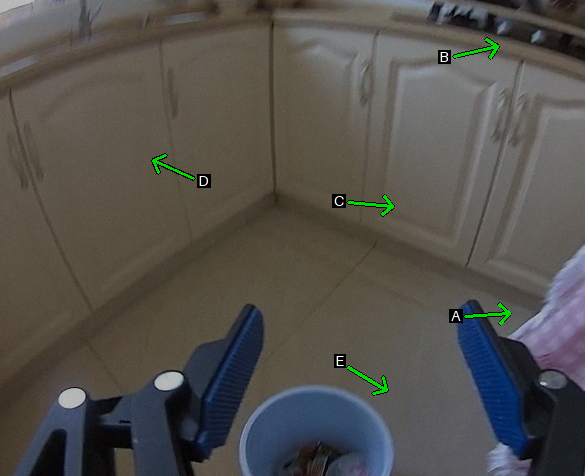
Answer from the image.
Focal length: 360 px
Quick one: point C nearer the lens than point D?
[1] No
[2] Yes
[1] No
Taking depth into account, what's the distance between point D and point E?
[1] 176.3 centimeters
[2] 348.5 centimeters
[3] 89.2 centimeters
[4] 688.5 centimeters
[3] 89.2 centimeters
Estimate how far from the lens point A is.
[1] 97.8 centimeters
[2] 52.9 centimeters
[1] 97.8 centimeters
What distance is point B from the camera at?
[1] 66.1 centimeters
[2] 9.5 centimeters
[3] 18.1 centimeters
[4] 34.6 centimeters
[1] 66.1 centimeters
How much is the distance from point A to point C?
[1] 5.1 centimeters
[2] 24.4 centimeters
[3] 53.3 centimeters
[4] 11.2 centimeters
[3] 53.3 centimeters
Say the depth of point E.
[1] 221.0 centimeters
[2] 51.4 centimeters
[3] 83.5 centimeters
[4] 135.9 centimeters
[3] 83.5 centimeters
